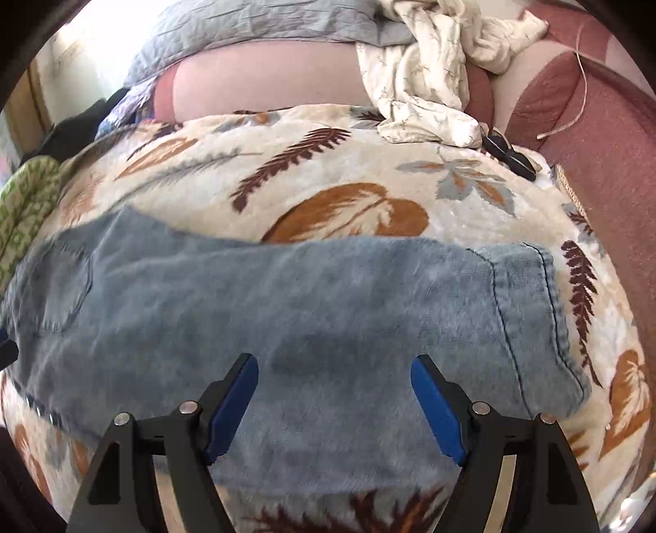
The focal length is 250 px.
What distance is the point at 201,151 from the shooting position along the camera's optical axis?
0.312 metres

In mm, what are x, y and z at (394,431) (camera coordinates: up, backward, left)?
(-79, -121, -34)

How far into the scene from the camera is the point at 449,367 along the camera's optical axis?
0.443 feet

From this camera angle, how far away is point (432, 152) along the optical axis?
1.027ft

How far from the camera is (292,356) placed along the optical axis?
14.1cm

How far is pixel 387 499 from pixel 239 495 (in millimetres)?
86

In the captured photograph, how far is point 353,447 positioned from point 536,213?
352mm

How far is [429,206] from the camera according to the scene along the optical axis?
0.242m

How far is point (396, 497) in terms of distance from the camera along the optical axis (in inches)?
4.13

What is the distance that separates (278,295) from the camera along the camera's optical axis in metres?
0.160

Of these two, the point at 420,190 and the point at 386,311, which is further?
the point at 420,190

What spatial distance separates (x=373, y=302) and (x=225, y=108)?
1.712ft

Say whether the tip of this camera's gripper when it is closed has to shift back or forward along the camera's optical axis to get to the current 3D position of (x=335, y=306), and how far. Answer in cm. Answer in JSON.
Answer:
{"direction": "forward", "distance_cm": 2.8}

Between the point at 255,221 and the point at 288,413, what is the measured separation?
6.91 inches

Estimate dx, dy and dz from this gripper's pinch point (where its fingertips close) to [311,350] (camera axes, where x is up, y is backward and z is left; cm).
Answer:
(0.1, -1.4, 1.3)

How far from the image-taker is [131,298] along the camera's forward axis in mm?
156

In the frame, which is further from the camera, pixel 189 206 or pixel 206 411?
pixel 189 206

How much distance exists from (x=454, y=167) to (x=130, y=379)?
0.422m

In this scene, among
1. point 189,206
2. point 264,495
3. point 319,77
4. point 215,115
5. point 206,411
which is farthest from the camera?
point 215,115

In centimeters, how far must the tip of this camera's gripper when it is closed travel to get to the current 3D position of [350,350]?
1.8

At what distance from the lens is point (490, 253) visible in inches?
6.59

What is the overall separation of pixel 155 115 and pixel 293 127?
0.413m

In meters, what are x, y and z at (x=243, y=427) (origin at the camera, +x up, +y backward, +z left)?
(-0.077, -0.119, 0.050)

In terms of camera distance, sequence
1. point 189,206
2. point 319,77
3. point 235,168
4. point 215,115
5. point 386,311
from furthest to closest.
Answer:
point 215,115 > point 319,77 > point 235,168 > point 189,206 > point 386,311

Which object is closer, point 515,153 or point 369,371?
point 369,371

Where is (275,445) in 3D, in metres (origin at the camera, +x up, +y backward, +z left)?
(-0.085, -0.116, 0.031)

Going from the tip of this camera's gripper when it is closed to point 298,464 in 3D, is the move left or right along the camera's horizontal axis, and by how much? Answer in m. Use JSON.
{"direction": "left", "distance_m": 0.019}
